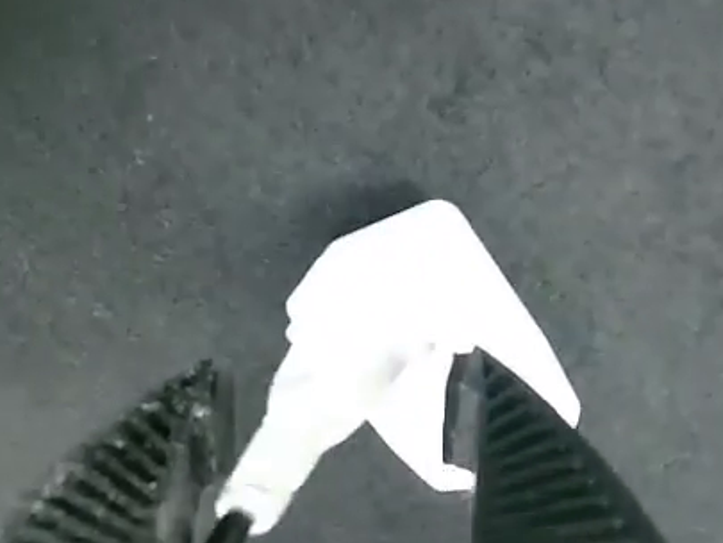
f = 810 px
Checking: how far is the plug seen at (393, 324) from my camera right now? I need it in millimetres. Reply in plain English.
Seen from the camera, the plug seen at (393, 324) lies at a depth of 139 mm.
From the camera's point of view, is point (111, 238) more than 60 mm away? (Y/N)
Y
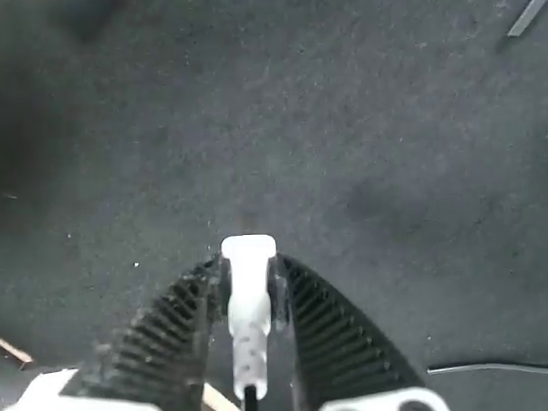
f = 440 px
Checking: how far is the small white plug seen at (248, 303) from my camera right now? I need it in millimetres. Reply in plain English.
Seen from the camera, the small white plug seen at (248, 303) lies at a depth of 123 mm.
From the camera's point of view, is point (435, 113) more than 400 mm away? (Y/N)
N
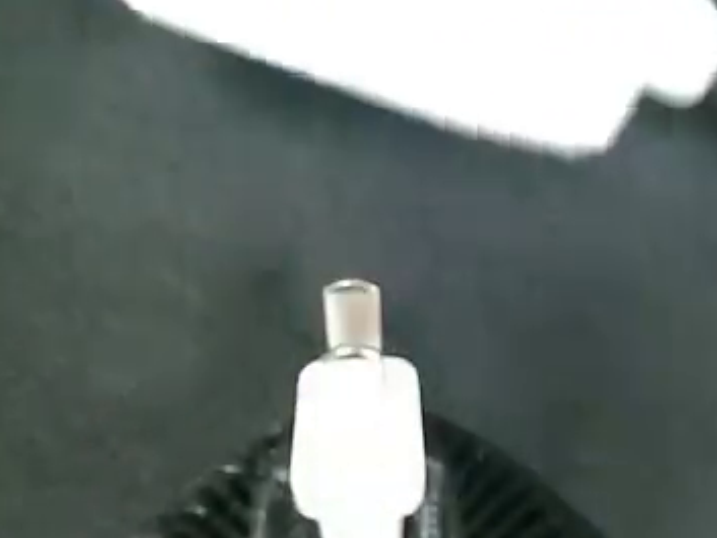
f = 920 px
Checking: how far is point (545, 372) from my camera right now? I need it in millimetres. Reply in plain English.
Seen from the camera, point (545, 372) lies at a depth of 134 mm.
From the camera's point of view, is the plug seen at (354, 437) more than 200 mm away? (Y/N)
N
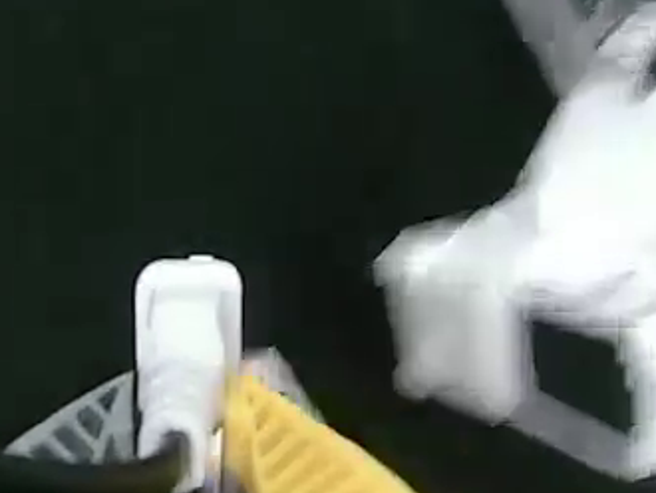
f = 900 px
Checking: how far is point (247, 20) from my camera right now? I need it in millimetres. Reply in plain English.
Seen from the camera, point (247, 20) lies at a depth of 319 mm.
From the camera's point of view, is point (120, 209) more than 190 mm away? (Y/N)
Y
